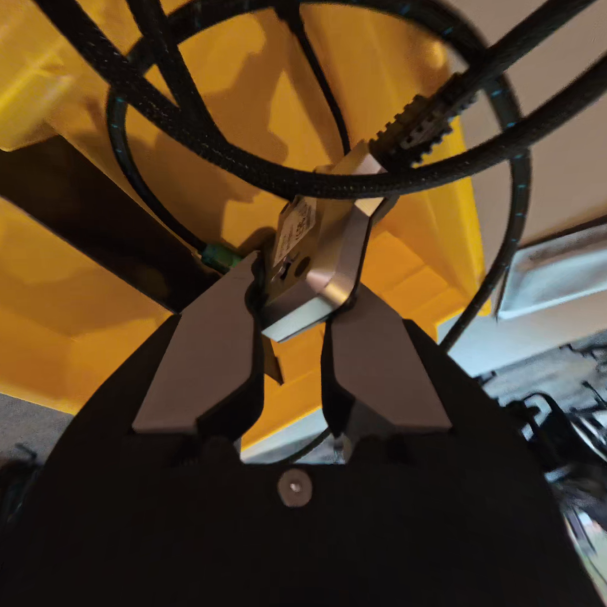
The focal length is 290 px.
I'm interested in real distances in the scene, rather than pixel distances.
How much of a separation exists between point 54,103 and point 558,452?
2.014 metres

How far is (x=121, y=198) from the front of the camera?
0.170 metres

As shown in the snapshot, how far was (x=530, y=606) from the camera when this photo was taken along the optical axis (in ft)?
0.138

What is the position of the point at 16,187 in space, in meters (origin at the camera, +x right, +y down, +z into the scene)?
(-0.113, -0.046, 0.109)

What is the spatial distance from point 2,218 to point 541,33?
10.22 inches

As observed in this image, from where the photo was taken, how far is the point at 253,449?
1.510 ft

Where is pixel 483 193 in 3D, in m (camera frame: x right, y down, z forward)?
(0.152, -0.094, 0.250)

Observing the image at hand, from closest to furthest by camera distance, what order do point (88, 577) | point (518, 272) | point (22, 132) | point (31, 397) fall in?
point (88, 577) < point (22, 132) < point (31, 397) < point (518, 272)

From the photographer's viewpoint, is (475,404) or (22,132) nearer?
(475,404)

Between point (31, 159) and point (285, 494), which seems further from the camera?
point (31, 159)

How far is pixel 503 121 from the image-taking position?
8.9 cm

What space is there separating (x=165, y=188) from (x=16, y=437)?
1934 mm

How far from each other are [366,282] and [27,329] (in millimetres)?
257

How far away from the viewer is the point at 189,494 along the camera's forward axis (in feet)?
0.165

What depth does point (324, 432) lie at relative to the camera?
244 mm

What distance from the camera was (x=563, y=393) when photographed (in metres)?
2.928

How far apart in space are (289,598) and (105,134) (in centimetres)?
20.7

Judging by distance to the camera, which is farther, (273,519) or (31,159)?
(31,159)

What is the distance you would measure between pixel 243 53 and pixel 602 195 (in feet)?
1.139

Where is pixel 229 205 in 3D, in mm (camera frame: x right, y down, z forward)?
(-52, -69, 198)

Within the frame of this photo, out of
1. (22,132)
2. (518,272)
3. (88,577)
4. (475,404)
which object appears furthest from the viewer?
(518,272)

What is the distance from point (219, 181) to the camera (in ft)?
0.613

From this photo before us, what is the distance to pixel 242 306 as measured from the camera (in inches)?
3.84
